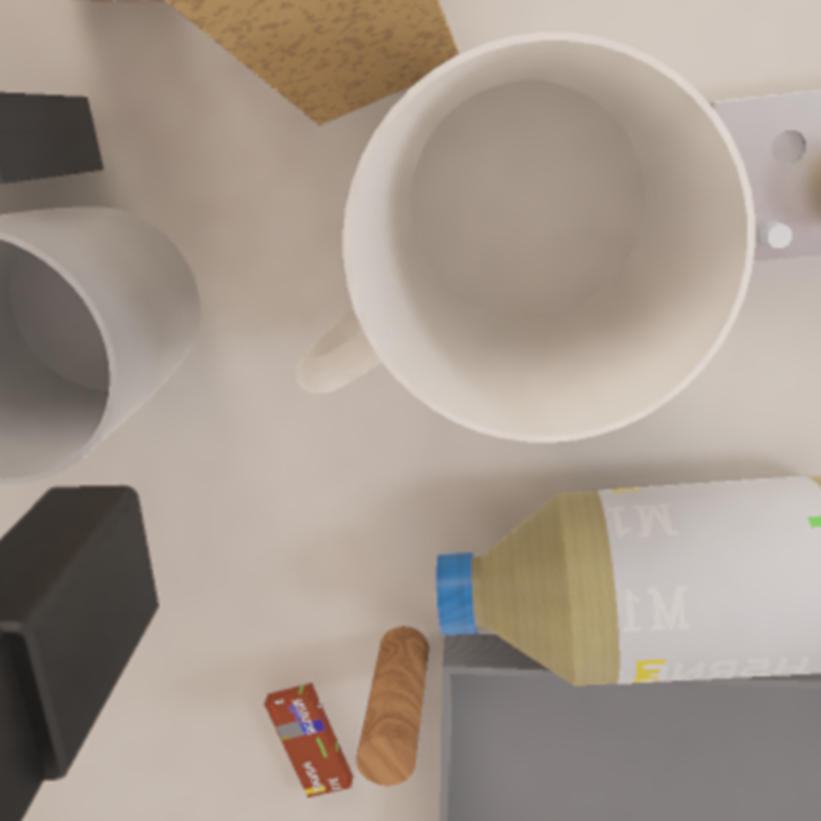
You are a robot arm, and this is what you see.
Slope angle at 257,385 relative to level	0 degrees
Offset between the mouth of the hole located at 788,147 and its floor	0.3 cm
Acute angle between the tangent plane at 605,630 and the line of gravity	83 degrees
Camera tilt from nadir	21 degrees
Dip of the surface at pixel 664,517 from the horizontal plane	71 degrees
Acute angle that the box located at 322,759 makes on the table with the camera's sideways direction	71 degrees
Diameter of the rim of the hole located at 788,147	1.1 cm
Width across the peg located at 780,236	0.8 cm
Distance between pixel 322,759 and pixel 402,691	8.4 cm
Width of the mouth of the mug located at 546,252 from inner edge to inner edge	9.2 cm
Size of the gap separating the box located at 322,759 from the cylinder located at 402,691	3.5 cm
